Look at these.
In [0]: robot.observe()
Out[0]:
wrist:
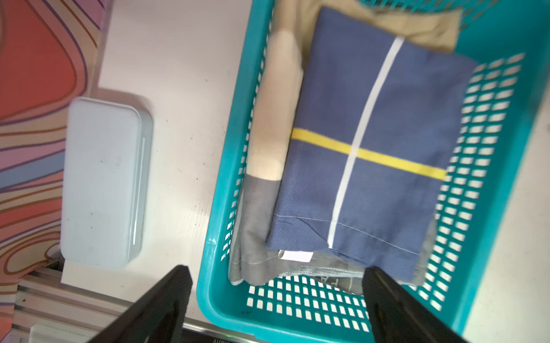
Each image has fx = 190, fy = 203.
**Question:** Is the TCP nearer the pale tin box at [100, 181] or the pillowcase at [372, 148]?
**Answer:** pillowcase

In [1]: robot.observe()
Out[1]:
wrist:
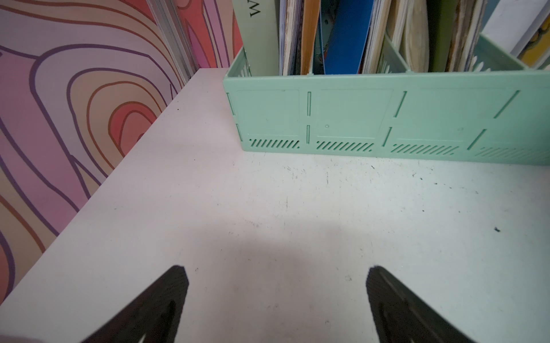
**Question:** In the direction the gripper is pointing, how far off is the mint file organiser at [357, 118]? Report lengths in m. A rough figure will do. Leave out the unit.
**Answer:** 0.13

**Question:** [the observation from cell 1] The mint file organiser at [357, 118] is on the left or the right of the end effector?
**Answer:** right

